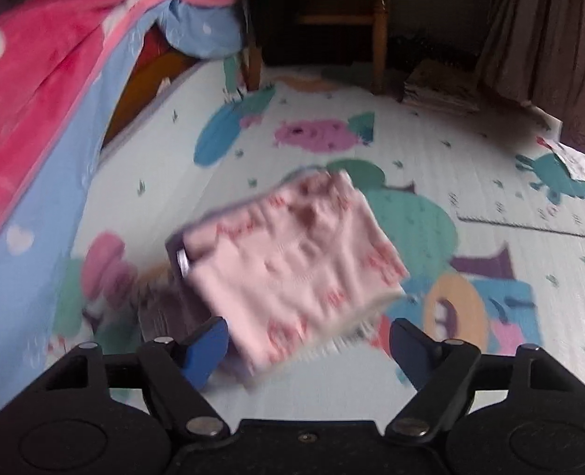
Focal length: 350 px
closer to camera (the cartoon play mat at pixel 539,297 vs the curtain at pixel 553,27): the cartoon play mat
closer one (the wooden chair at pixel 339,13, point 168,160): point 168,160
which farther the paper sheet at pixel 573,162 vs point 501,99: point 501,99
